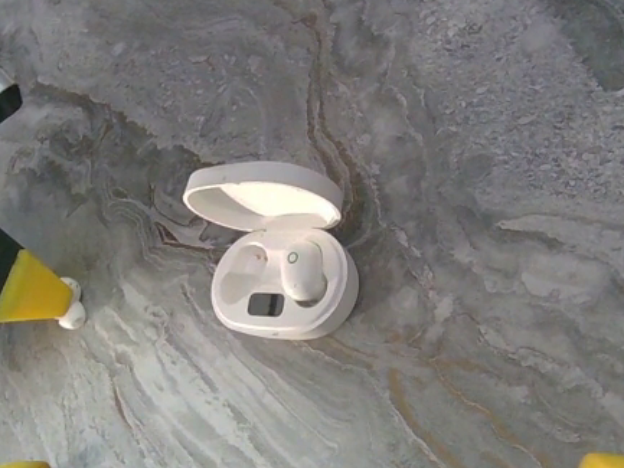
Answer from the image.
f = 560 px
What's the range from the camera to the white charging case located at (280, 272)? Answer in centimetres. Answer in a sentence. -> In this image, the depth of the white charging case located at (280, 272) is roughly 19.9 centimetres.
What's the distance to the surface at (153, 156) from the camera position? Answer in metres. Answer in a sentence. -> Seen from the camera, the surface at (153, 156) lies at a depth of 0.302 metres.
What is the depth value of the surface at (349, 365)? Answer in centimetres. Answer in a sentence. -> The surface at (349, 365) has a depth from the camera of 19.5 centimetres.
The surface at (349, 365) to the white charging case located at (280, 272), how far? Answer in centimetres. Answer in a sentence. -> distance from the surface at (349, 365) to the white charging case located at (280, 272) is roughly 4.1 centimetres
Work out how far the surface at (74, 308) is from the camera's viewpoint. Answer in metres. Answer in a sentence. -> Relative to the camera, the surface at (74, 308) sits at a depth of 0.276 metres.
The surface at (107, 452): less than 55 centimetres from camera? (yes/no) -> yes
